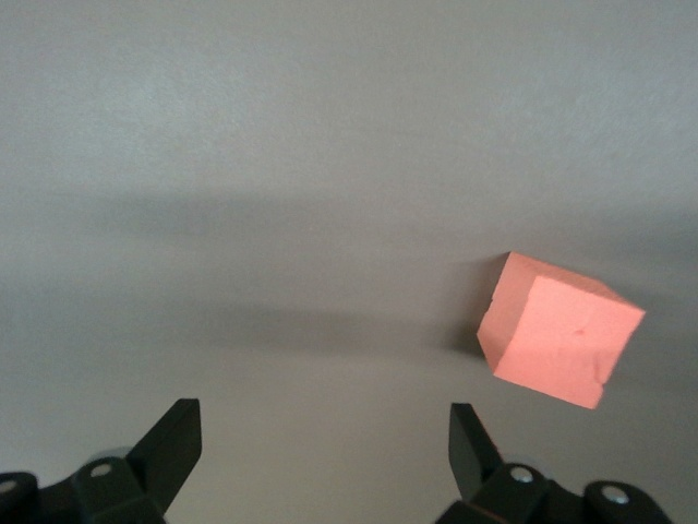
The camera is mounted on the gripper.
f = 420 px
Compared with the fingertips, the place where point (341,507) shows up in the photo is lower.
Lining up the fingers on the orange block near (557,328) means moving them 12.0 centimeters right and 2.4 centimeters up.
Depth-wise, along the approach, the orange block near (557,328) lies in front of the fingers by 6.3 centimeters.
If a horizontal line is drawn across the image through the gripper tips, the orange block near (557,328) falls above it.
